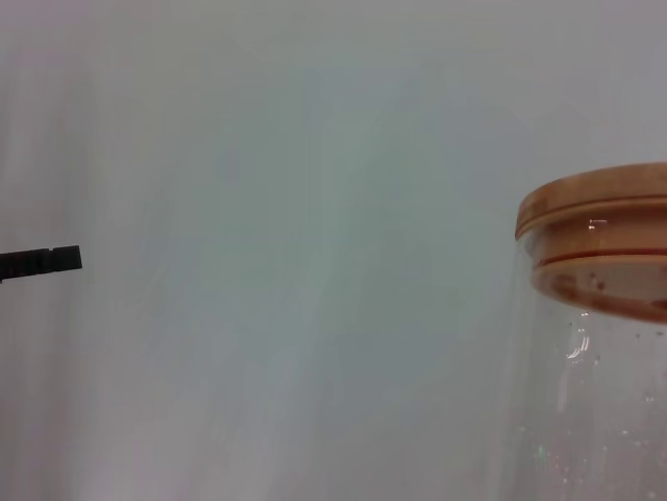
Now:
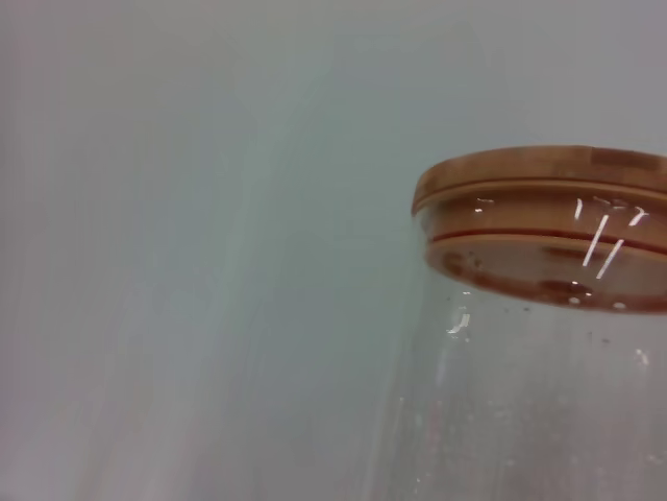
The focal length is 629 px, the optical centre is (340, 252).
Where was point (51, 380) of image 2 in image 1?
[155, 410]
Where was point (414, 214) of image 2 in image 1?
[517, 238]
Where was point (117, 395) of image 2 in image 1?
[218, 424]
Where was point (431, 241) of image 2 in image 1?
[539, 265]
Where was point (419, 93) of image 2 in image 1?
[507, 113]
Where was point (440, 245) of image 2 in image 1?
[549, 269]
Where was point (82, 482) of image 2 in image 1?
out of view
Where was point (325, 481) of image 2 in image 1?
out of view
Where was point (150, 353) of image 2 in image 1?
[248, 382]
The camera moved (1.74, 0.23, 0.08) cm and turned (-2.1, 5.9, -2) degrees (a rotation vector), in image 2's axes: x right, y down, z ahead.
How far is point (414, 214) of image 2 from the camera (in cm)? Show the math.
Match in image 1: (517, 238)
Lens distortion: small
Without the rotation = (517, 238) rotated by (2.1, -5.9, 2) degrees = (450, 220)
Disparity in x = 450 − 414 = 36 px
Pixels from centre = 450 − 340 = 110 px
Depth = (focal length × move right − pixels from centre × move ahead) / disparity = (629 × 1.74 − 110 × 0.08) / 36 = (1094.46 − 8.8) / 36 = 1085.66 / 36 = 30.2 cm
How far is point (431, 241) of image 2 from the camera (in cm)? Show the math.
Match in image 1: (539, 265)
Lens distortion: small
Without the rotation = (539, 265) rotated by (2.1, -5.9, 2) degrees = (470, 248)
Disparity in x = 470 − 431 = 39 px
Pixels from centre = 470 − 340 = 130 px
Depth = (focal length × move right − pixels from centre × move ahead) / disparity = (629 × 1.74 − 130 × 0.08) / 39 = (1094.46 − 10.4) / 39 = 1084.06 / 39 = 27.8 cm
